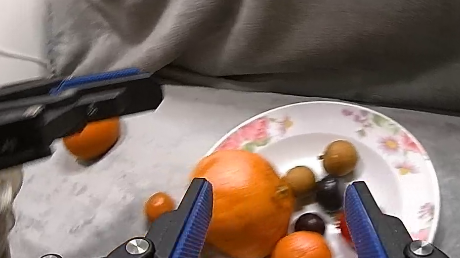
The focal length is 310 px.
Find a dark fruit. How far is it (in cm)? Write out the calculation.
Pixel: (328, 189)
Edges: (329, 175), (329, 211)
Size in pixels = 211 - 175 = 36 px
Physical size ≈ 2.5 cm
Distance from the camera = focal length * physical size / size in pixels = 310 * 2.5 / 36 = 21.5 cm
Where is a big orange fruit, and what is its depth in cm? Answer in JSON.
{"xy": [252, 209], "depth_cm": 16.8}
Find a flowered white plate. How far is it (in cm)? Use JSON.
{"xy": [294, 134], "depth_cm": 26.4}
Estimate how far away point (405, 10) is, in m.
0.222
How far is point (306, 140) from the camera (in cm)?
26.0
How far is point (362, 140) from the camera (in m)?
0.242
